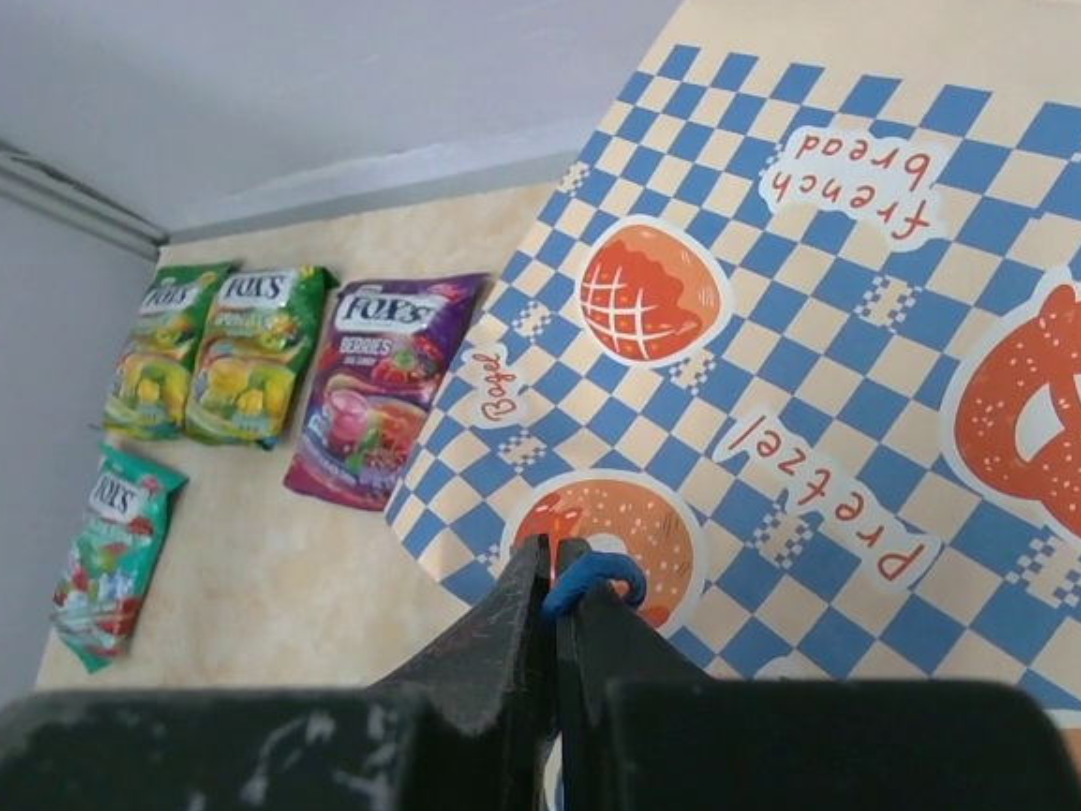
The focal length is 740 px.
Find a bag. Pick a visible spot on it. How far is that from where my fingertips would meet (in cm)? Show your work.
Where the fingertips would meet: pixel (558, 549), depth ≈ 14.9 cm
Bag: pixel (150, 386), depth ≈ 61.8 cm
Forward = object depth - fingertip depth = 61.8 - 14.9 = 46.9 cm
Right of the fingertips ≈ -35.7 cm
Down from the fingertips ≈ -7.4 cm
Distance = √(forward² + right² + down²) = √(46.9² + (-35.7)² + (-7.4)²) = 59.4 cm
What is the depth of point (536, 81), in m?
0.44
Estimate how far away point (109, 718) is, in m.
0.03
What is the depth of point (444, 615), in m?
0.43
